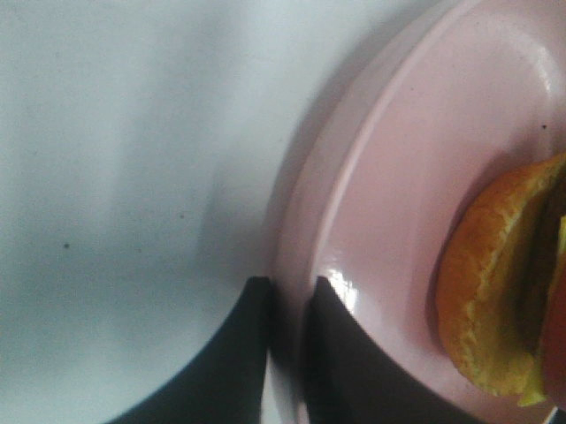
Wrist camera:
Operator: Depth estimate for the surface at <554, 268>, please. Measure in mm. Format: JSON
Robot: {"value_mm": 154}
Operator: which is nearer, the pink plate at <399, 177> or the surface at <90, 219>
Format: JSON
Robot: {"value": "surface at <90, 219>"}
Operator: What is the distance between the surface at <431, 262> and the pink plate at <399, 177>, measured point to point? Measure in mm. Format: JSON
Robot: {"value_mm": 41}
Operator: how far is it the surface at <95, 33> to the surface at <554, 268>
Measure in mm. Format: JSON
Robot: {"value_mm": 158}
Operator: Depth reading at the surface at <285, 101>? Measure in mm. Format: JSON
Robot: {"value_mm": 122}
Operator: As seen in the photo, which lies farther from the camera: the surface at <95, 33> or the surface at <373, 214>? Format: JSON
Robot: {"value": "surface at <373, 214>"}
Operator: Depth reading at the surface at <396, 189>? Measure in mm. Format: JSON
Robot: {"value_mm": 143}
